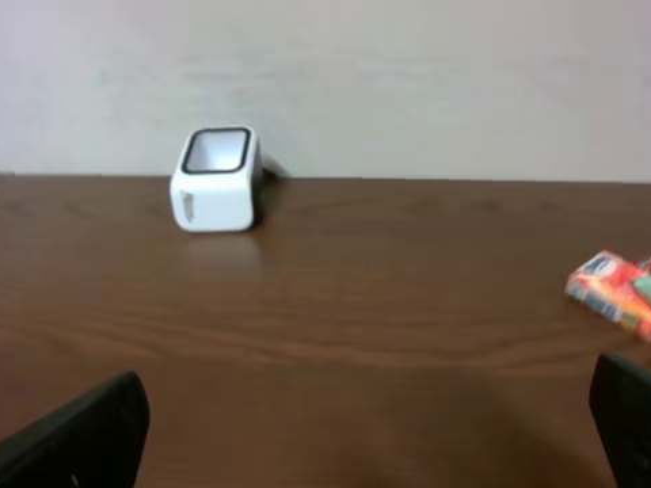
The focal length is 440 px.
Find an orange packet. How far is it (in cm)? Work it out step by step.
Location: (598, 282)
Edges: (606, 318), (637, 268)
Apparent size = √((637 − 606)² + (318 − 268)²) = 59 px
True size ≈ 4.9 cm
Depth = focal length × true size / apparent size = 440 × 4.9 / 59 = 36.5 cm
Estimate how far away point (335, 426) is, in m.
0.277
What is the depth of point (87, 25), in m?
0.541
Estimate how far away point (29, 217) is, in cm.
53.7
